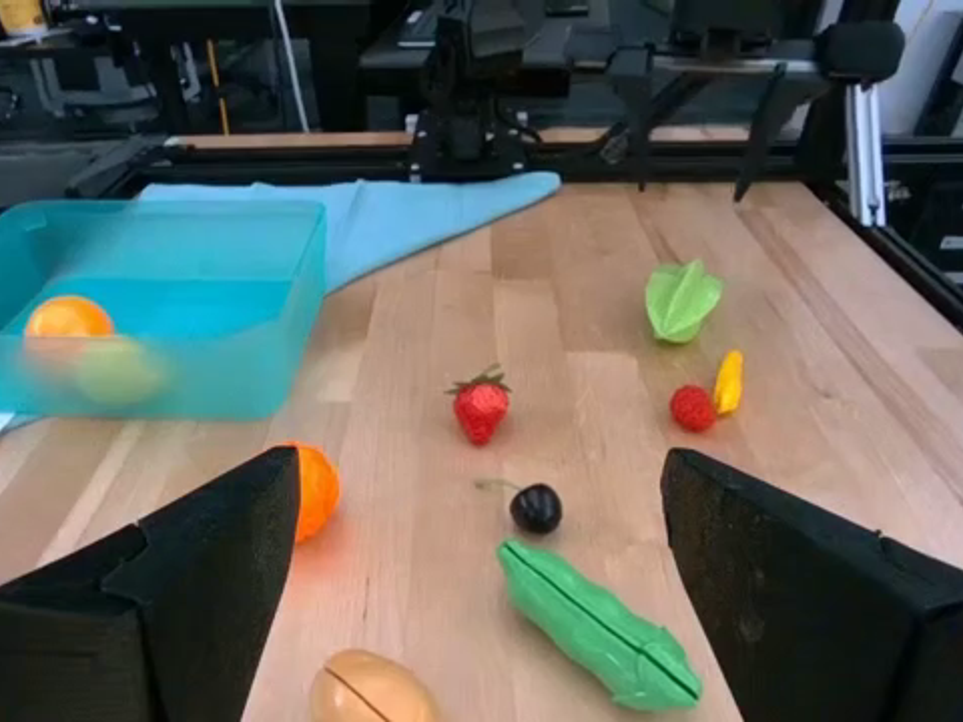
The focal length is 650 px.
Getting the fingertips onto the tan potato @ column 368, row 690 requires moving 2.7 cm left, 12.7 cm down and 7.7 cm forward.
In the left-right direction, the strawberry @ column 480, row 404 is displaced from the claw by 2.5 cm right.
From the current fingertip position, the pea pod @ column 618, row 644 is reached by moving 6.7 cm right, 13.0 cm down and 10.1 cm forward.
Lining my fingers up with the orange ball @ column 319, row 480 takes a sideways move of 5.7 cm left.
The along-axis distance from the fingertips to the orange ball @ column 319, row 480 works out to 17.8 cm.
